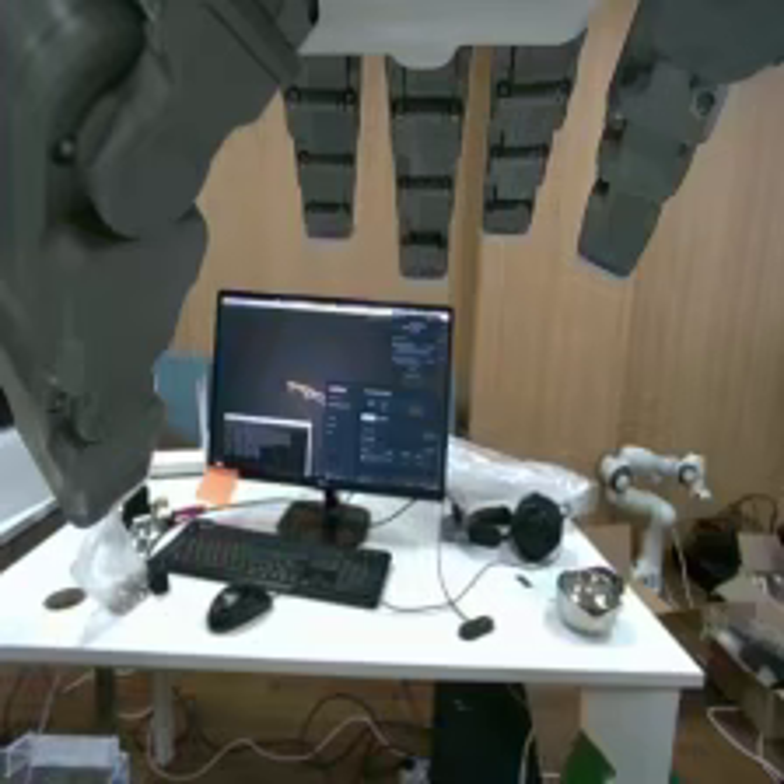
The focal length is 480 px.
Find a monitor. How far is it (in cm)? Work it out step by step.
Position in the image: (334, 393)
Edge pixels: (210, 409), (447, 427)
Span in pixels = √((447 − 210)² + (427 − 409)²) = 238 px
True span ≈ 54.8 cm
Distance from the camera = focal length × true span / span in pixels = 480 × 54.8 / 238 = 110.5 cm
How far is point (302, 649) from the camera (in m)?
0.744
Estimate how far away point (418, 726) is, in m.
1.684
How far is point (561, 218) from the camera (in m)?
2.554
